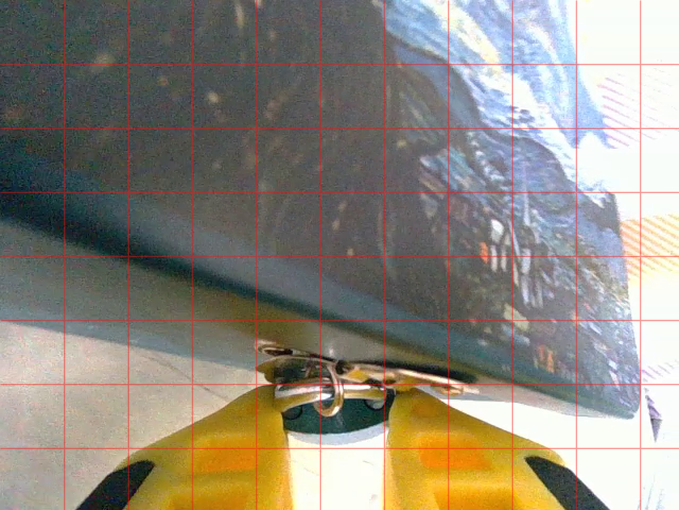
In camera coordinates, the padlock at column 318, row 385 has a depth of 7.7 cm.
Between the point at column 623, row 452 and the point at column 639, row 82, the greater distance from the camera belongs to the point at column 639, row 82.
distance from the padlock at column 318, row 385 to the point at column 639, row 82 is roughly 57.9 cm
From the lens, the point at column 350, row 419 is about 8.3 cm away.
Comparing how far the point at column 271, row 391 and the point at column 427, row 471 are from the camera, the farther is the point at column 271, row 391.
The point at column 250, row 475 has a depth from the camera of 5.9 cm.
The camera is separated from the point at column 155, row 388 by 10.3 cm.
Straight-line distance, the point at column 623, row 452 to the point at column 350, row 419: 43.7 cm.
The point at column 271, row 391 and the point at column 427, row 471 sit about 3.8 cm from each other.
